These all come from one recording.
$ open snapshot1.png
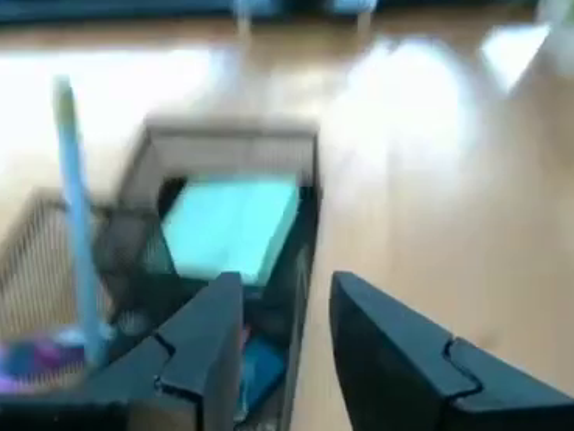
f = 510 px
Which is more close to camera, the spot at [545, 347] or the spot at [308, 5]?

spot at [545, 347]

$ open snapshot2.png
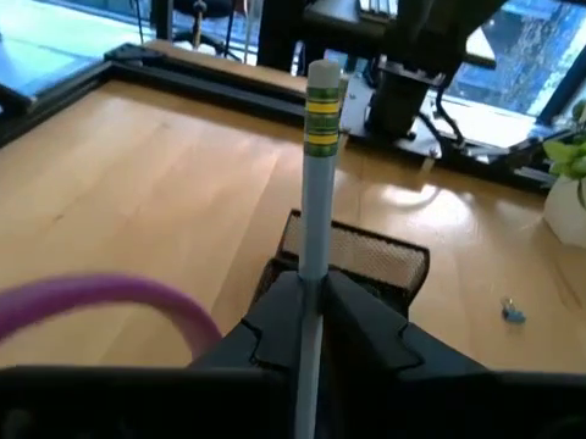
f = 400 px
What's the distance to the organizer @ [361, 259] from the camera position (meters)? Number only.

0.293

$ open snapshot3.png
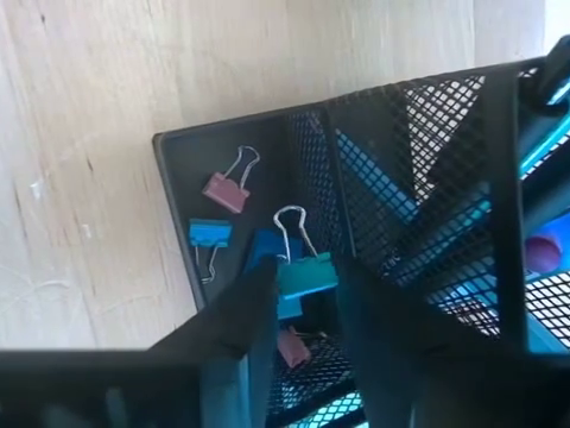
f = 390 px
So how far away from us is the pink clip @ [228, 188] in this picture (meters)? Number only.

0.142

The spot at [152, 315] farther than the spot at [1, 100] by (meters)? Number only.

0.027

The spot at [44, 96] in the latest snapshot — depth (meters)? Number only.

0.118

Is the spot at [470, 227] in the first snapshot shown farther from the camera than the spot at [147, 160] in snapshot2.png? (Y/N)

N

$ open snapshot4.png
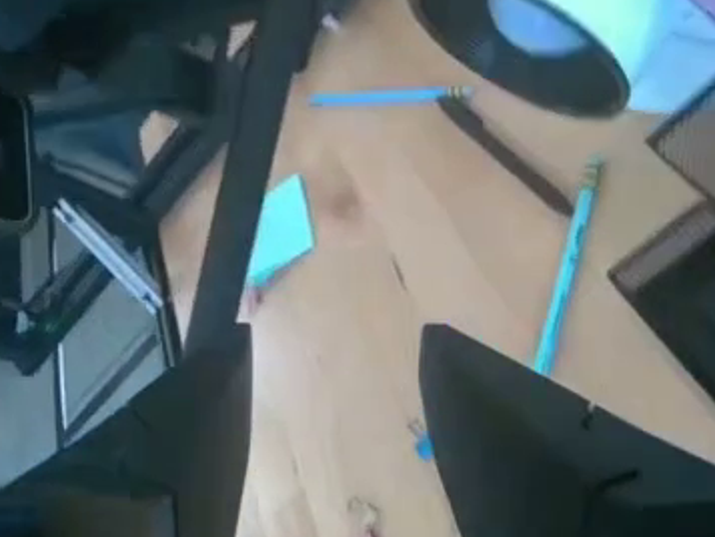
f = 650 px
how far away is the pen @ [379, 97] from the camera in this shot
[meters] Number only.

0.525

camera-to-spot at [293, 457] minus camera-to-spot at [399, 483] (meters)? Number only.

0.066

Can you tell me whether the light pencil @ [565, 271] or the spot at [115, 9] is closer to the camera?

spot at [115, 9]

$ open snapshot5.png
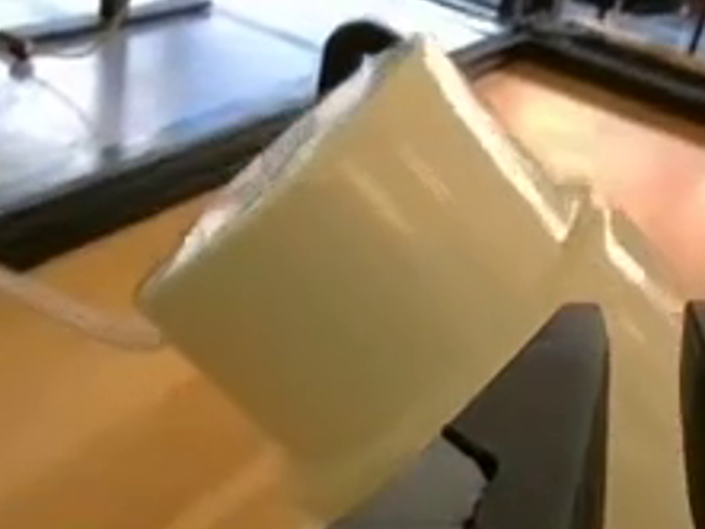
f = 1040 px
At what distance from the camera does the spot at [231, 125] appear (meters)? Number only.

0.573

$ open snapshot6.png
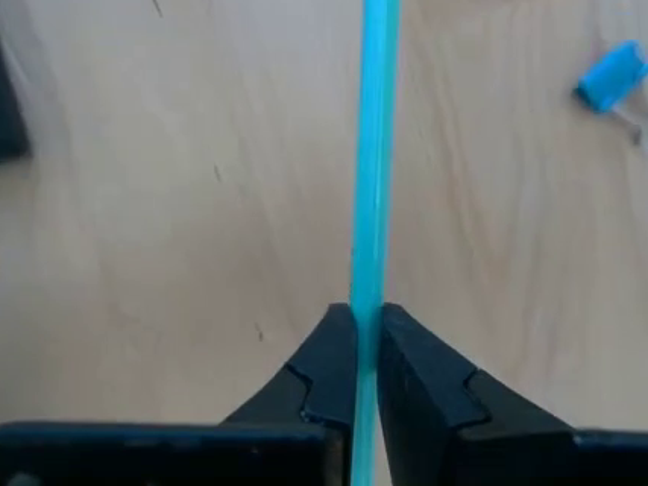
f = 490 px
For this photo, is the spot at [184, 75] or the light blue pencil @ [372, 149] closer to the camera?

light blue pencil @ [372, 149]

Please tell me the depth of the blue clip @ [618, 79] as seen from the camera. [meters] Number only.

0.126

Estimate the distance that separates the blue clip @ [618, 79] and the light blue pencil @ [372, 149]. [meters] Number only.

0.074

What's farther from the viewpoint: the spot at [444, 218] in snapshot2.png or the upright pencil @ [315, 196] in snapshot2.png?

spot at [444, 218] in snapshot2.png

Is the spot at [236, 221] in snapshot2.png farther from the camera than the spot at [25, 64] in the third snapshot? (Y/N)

Y

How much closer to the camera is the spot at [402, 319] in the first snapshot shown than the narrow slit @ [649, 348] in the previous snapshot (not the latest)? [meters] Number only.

0.142

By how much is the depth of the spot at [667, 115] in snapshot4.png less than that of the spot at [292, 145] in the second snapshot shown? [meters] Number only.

0.115

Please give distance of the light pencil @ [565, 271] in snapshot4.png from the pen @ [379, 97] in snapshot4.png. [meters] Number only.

0.233

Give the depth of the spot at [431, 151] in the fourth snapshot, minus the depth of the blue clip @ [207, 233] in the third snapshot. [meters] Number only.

0.324

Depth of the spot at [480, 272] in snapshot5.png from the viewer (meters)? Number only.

0.216

